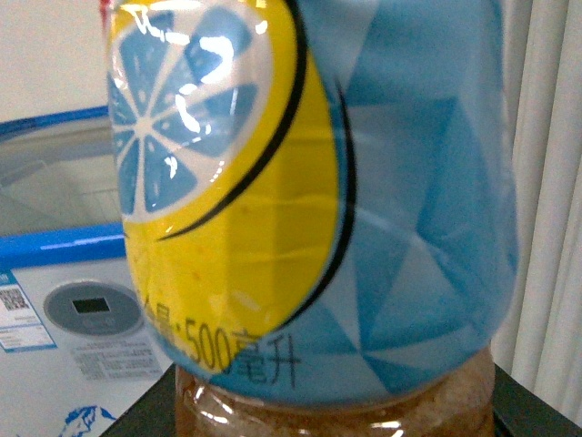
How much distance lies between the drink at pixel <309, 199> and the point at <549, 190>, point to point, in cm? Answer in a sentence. In the real scene, the drink at pixel <309, 199> and the point at <549, 190> are separated by 39.4 cm, point to point.
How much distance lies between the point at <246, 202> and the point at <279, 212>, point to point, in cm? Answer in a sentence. In the real scene, the point at <246, 202> and the point at <279, 212> are separated by 0.6 cm, point to point.
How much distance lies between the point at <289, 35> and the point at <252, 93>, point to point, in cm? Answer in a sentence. In the real scene, the point at <289, 35> and the point at <252, 93> are separated by 1.2 cm, point to point.
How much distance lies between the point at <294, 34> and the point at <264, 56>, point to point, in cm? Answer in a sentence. In the real scene, the point at <294, 34> and the point at <264, 56> are separated by 0.6 cm, point to point.
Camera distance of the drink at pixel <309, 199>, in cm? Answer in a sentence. From the lens, the drink at pixel <309, 199> is about 6.6 cm away.
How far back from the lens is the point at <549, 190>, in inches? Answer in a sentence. Measured from the camera, the point at <549, 190> is 14.3 in away.
